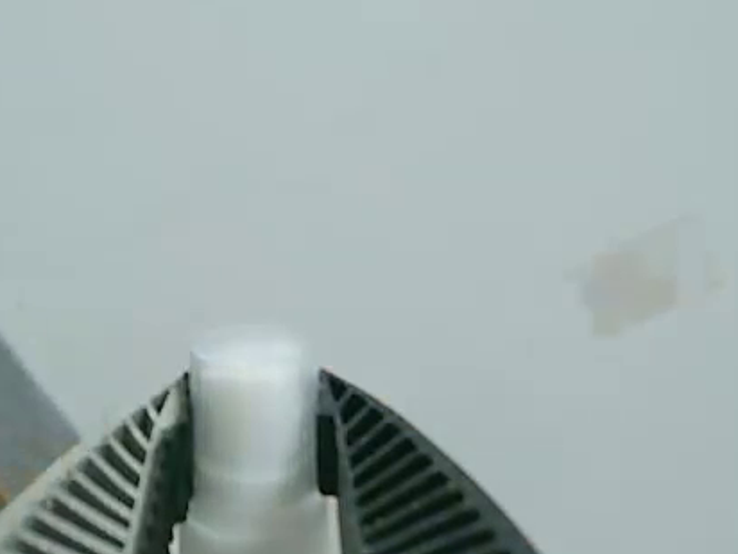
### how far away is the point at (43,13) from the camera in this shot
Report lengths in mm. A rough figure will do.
489 mm

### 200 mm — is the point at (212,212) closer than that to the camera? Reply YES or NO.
NO

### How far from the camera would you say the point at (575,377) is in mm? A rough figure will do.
545 mm

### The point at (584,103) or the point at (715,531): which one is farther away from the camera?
the point at (715,531)

